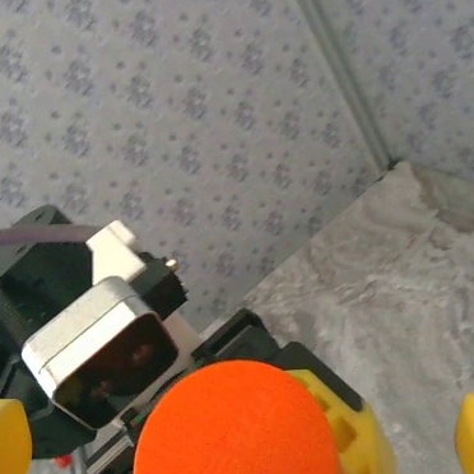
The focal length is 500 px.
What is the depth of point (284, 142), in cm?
84.9
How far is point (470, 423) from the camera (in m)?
0.089
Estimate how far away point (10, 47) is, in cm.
64.4
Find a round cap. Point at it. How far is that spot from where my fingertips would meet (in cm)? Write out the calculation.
Where the fingertips would meet: pixel (243, 419), depth ≈ 9.3 cm
Round cap: pixel (238, 447), depth ≈ 11.6 cm
Forward = object depth − fingertip depth = 11.6 − 9.3 = 2.3 cm
Right of the fingertips ≈ -0.1 cm
Down from the fingertips ≈ 1.5 cm
Distance = √(forward² + right² + down²) = √(2.3² + (-0.1)² + 1.5²) = 2.7 cm
